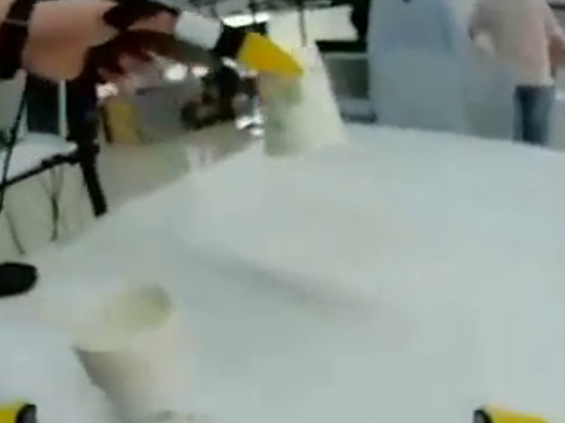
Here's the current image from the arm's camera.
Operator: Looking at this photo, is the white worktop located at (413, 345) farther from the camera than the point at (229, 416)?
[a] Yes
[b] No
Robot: a
